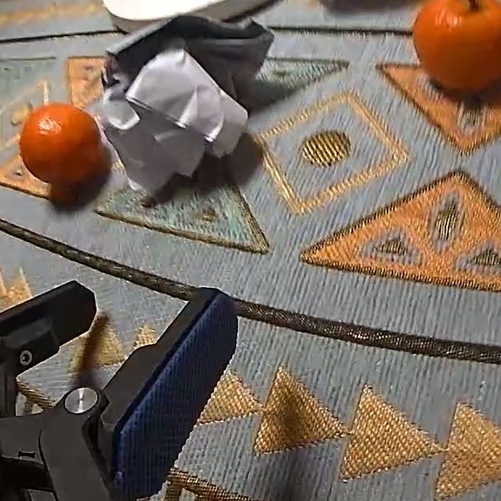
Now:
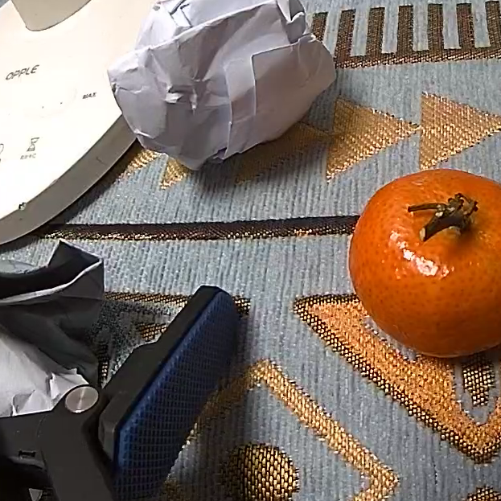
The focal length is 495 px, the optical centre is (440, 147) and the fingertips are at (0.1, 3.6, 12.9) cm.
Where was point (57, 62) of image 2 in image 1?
out of view
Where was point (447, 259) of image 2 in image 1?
[464, 17]
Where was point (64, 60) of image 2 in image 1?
out of view
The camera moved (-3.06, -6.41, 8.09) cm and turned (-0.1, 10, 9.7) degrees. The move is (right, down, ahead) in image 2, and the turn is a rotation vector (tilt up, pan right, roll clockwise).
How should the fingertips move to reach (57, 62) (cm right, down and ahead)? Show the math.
In image 1: out of view, so can't triangulate
Estimated depth ≈ 14.4 cm
Right of the camera ≈ -14.5 cm
Down from the camera ≈ -3.2 cm
Offset = (right, down, depth) − fingertips = (-14.5, -3.2, 14.4) − (0.1, 3.6, 12.9) = (-14.6, -6.8, 1.5) cm
If I closed now, would that point be between the fingertips? no
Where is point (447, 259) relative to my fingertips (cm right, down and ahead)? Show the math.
In image 1: (464, 17)
Lens distortion: small
Corrected for the turn = (464, 17) rotated by (0.1, -10, -9.7) degrees = (355, 20)
Parallax in y = 20 − 259 = -239 px
Pixels from centre = 20 − 147 = -127 px
Depth = (focal length × move down − pixels from centre × move ahead) ÷ parallax = (495 × (-6.41) − (-127) × 8.09) ÷ (-239) = (-3172.95 − (-1027.43)) ÷ (-239) = -2145.52 ÷ (-239) = 9.0 cm
Right of the camera = (x − centre x) × depth ÷ focal length = (447 − 440) × 9.0 ÷ 495 = 0.1 cm
Down from the camera = (y − centre y) × depth ÷ focal length = (259 − 147) × 9.0 ÷ 495 = 2.0 cm
Offset = (right, down, depth) − fingertips = (0.1, 2.0, 9.0) − (0.1, 3.6, 12.9) = (0.0, -1.6, -3.9) cm
If I closed now, would that point be between the fingertips? no
